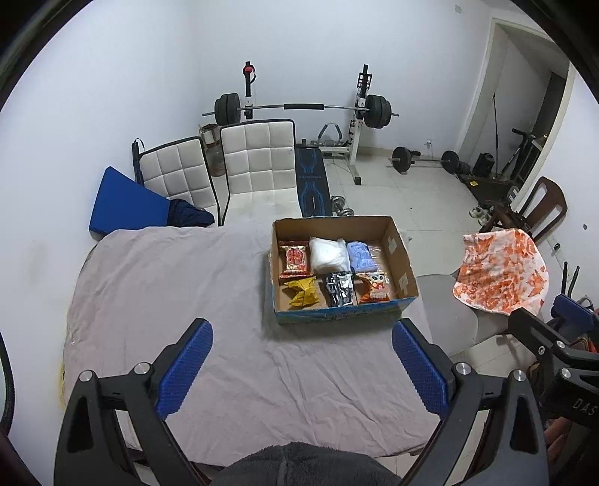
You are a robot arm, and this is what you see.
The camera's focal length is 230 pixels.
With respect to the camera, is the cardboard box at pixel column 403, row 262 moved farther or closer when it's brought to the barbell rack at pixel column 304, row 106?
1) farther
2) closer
1
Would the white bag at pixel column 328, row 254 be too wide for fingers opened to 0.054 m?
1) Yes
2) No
1
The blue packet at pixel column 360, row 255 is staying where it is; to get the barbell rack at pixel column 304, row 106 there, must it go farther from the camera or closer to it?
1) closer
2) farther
1
